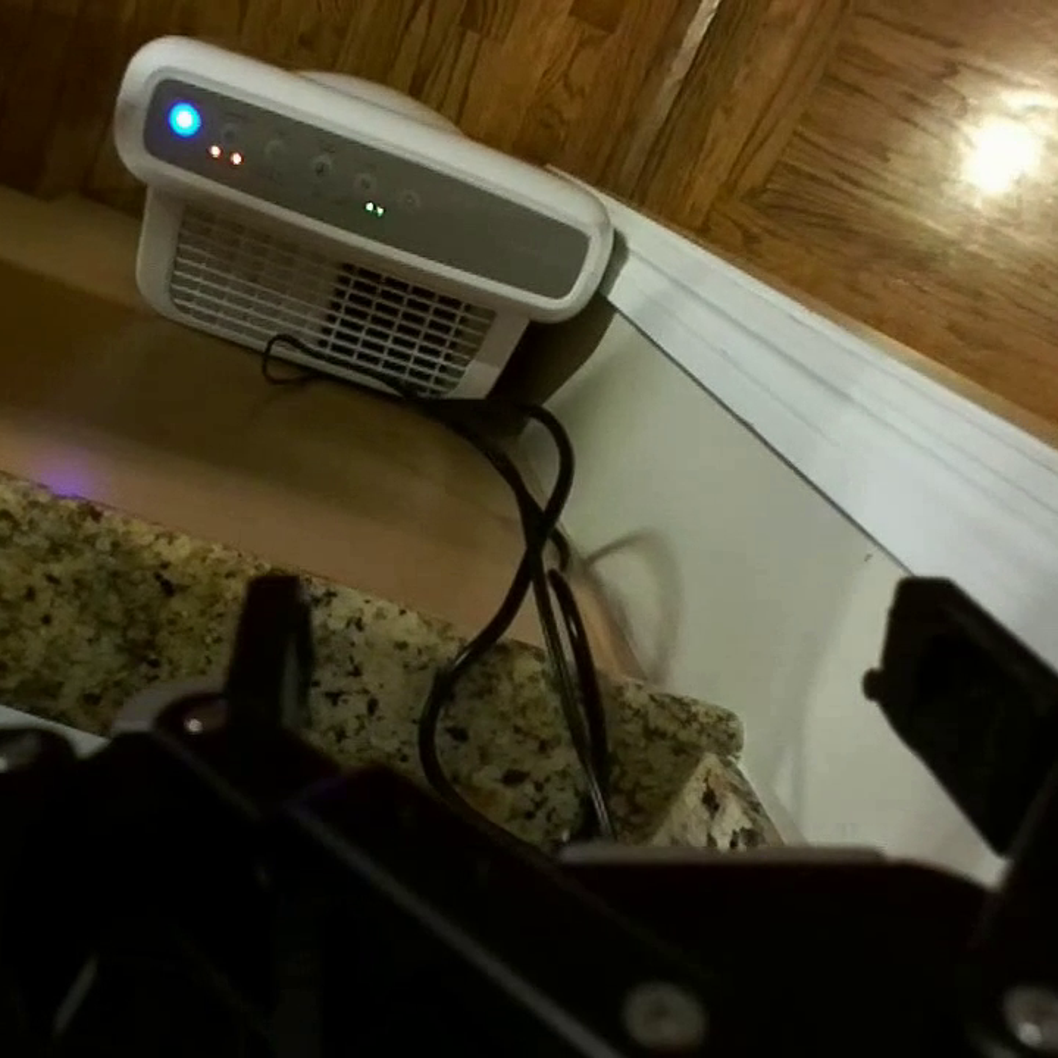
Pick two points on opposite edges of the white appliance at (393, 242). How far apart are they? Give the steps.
Real size ≈ 41.4 cm
Edges: (118, 151), (581, 305)
Apparent size = √((581 − 118)² + (305 − 151)²) = 488 px
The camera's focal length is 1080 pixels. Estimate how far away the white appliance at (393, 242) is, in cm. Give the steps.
Distance from the camera = focal length × real size ÷ apparent size = 1080 × 41.4 ÷ 488 = 91.6 cm
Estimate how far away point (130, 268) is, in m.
1.197
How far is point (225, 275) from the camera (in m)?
0.992
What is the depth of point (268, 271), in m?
0.992
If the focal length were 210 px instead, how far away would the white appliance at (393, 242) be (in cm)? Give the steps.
Distance from the camera = focal length × real size ÷ apparent size = 210 × 41.4 ÷ 488 = 17.8 cm
